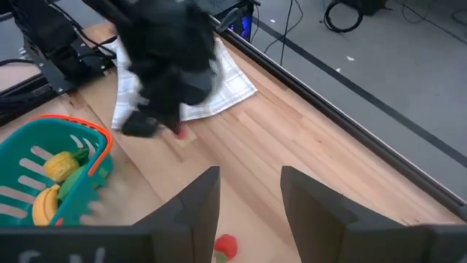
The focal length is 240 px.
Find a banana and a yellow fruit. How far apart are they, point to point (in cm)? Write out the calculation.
Banana: pixel (46, 203), depth ~ 40.1 cm
Yellow fruit: pixel (60, 165), depth ~ 43.0 cm
Difference across the image ~ 6.1 cm
Depth difference = 43.0 - 40.1 = 2.9 cm
Distance = sqrt(difference across the image**2 + depth difference**2) = sqrt(6.1**2 + 2.9**2) = 6.8 cm
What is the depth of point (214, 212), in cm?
8.4
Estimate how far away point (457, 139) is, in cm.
148.1
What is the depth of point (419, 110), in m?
1.578
